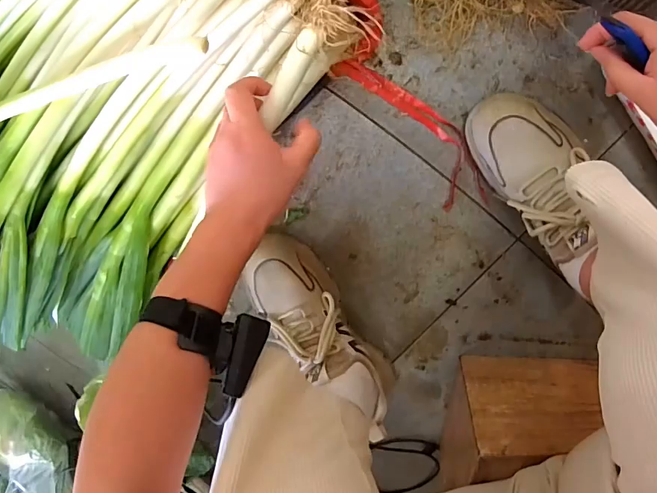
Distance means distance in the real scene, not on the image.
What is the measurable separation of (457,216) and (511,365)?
229mm

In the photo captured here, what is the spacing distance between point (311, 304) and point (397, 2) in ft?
1.146

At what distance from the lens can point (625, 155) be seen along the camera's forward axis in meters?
0.462

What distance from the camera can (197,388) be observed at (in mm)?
340

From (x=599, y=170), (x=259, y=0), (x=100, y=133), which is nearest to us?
(x=599, y=170)

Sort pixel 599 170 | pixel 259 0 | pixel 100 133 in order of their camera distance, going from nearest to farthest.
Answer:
pixel 599 170 < pixel 259 0 < pixel 100 133

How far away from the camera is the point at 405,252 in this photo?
1.820 ft

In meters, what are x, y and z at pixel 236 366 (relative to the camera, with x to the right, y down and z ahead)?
(-0.078, 0.097, 0.372)

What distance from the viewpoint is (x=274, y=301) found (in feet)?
1.795

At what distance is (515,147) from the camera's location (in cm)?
43.4

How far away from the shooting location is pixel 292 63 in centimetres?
38.2

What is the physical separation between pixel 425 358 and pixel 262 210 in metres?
0.358

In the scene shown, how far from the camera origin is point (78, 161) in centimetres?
41.9

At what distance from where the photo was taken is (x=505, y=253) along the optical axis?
541 millimetres

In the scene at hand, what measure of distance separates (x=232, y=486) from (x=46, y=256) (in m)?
0.348

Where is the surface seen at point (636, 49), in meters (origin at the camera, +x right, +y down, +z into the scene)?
(0.209, -0.156, 0.256)

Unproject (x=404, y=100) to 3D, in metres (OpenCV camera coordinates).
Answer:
(0.076, -0.160, 0.479)

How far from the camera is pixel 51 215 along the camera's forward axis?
1.451 ft

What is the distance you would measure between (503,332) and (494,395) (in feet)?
0.329

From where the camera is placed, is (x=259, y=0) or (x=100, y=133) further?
(x=100, y=133)

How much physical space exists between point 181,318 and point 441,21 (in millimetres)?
376
